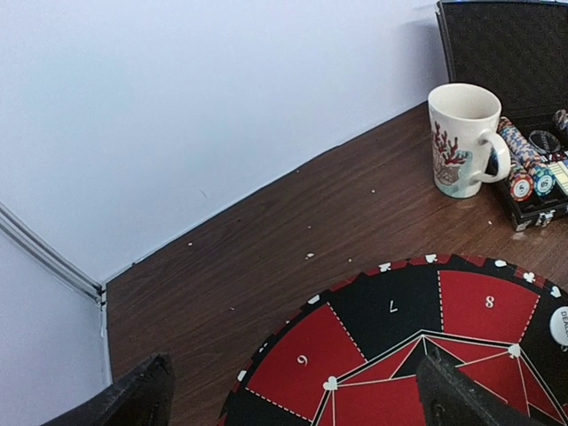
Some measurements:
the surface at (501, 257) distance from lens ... 30.7 centimetres
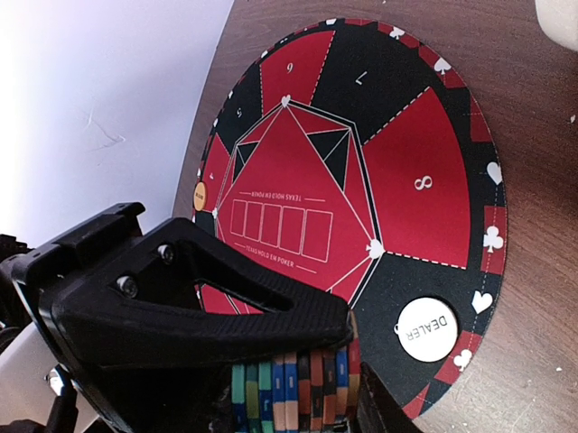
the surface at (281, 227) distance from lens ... 32.9 centimetres
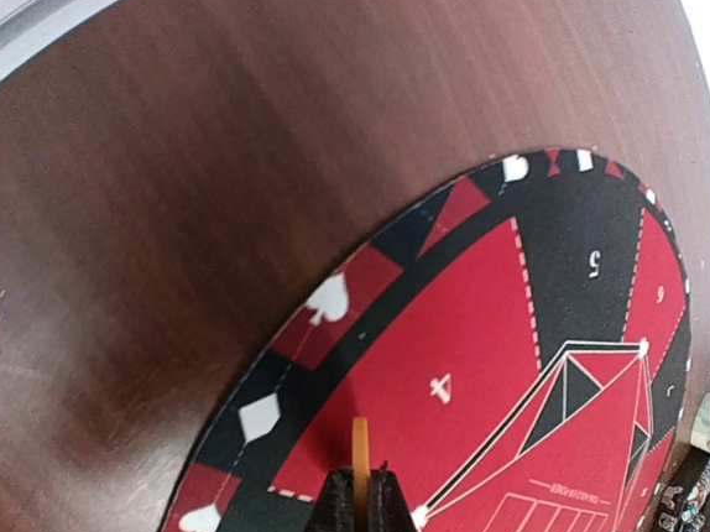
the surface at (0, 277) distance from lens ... 8.0 centimetres
